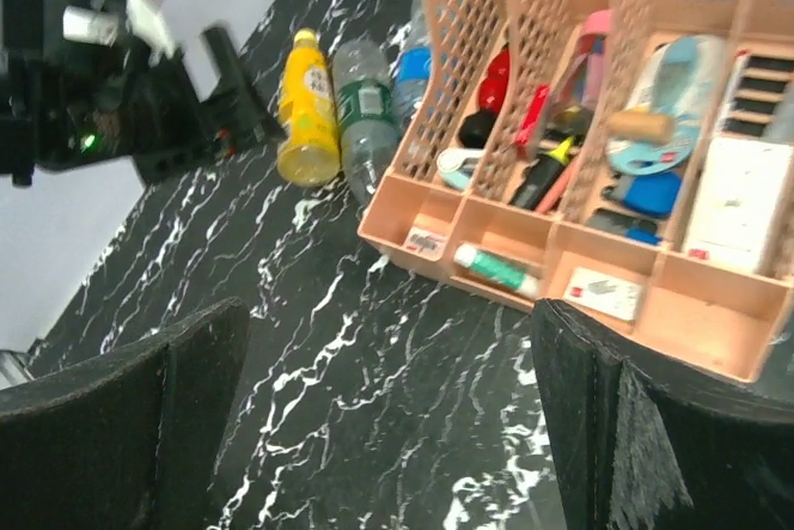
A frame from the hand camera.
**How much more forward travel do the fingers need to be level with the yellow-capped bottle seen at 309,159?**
35.3 centimeters

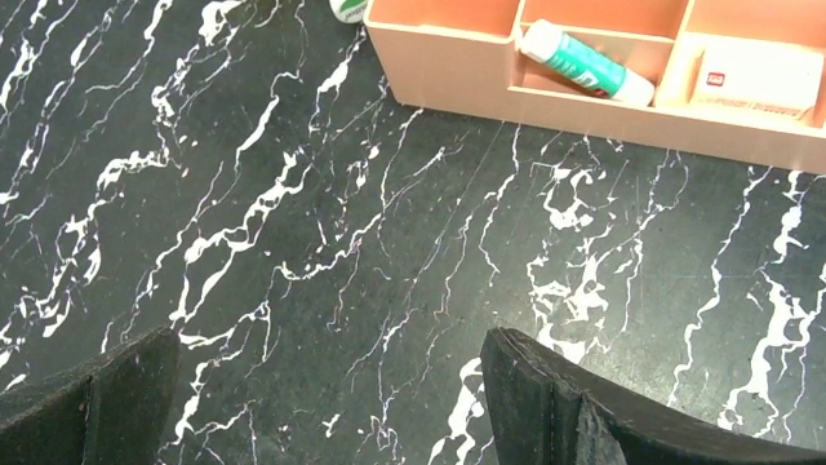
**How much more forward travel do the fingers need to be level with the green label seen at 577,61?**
20.0 centimeters

